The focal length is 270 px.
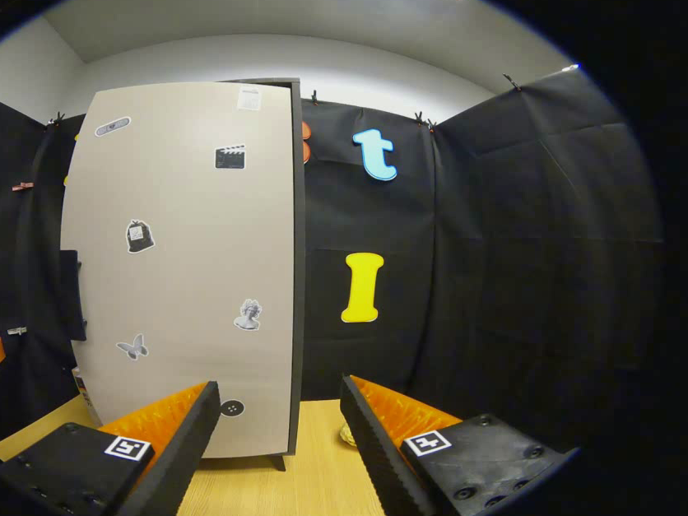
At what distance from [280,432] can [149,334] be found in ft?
1.027

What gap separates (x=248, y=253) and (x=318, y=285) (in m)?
0.662

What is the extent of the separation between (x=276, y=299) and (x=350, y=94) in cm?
128.5

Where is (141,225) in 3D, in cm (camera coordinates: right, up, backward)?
(-28.9, 5.8, -29.6)

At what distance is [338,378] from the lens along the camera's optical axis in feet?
3.512

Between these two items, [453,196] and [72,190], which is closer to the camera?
[72,190]

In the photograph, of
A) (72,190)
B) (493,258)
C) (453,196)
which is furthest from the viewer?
(453,196)

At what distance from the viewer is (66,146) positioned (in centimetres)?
54.9

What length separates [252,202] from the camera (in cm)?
35.9

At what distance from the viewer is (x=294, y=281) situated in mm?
378

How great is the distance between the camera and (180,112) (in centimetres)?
30.9

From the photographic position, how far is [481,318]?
0.909 m

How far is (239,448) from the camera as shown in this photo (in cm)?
35.2

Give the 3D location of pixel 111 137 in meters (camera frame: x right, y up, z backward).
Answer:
(-0.360, 0.238, -0.262)

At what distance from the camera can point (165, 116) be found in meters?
0.299

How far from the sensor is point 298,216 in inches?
14.85

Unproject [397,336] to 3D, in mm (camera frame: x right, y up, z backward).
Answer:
(258, -394, -1145)

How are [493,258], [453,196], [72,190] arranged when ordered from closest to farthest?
1. [72,190]
2. [493,258]
3. [453,196]

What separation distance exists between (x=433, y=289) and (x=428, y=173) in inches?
23.74

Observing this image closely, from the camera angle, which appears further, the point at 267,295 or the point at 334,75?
the point at 334,75

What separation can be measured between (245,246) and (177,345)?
0.673 feet

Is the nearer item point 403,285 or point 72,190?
point 72,190

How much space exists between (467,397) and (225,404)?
3.156 ft
